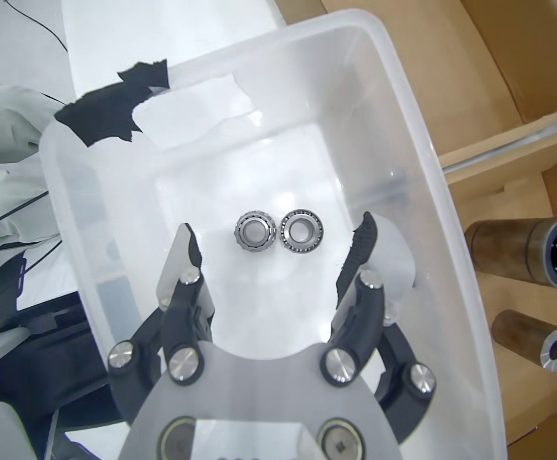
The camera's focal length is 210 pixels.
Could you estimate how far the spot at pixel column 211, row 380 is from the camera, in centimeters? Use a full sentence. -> From the lens, the spot at pixel column 211, row 380 is about 5.4 centimeters away.
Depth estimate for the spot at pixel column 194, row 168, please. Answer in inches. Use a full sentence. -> Along the camera's viewing axis, the spot at pixel column 194, row 168 is 7.8 inches out.
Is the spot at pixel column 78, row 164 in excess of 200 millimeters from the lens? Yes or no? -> No.
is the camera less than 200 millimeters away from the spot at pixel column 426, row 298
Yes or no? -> Yes.
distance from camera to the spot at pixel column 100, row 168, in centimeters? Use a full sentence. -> The distance between the lens and the spot at pixel column 100, row 168 is 13.8 centimeters.
